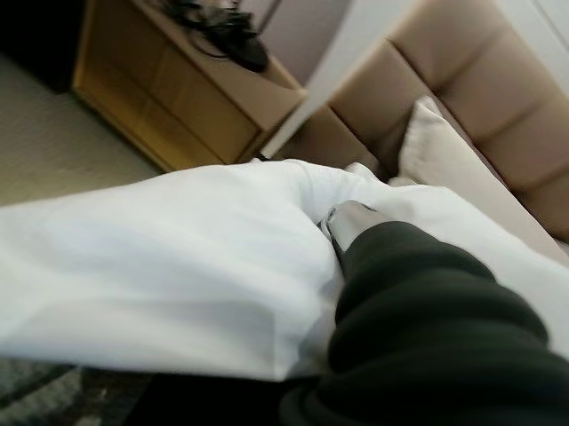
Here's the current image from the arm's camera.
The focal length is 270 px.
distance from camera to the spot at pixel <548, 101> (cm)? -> 61.4 centimeters
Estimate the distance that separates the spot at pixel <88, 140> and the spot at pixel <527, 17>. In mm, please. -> 1089 millimeters
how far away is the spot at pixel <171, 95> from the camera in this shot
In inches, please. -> 23.4 inches
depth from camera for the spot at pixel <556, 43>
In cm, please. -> 64.2 centimeters
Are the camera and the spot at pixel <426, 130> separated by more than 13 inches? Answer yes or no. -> Yes
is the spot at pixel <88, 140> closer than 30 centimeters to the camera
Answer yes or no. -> No
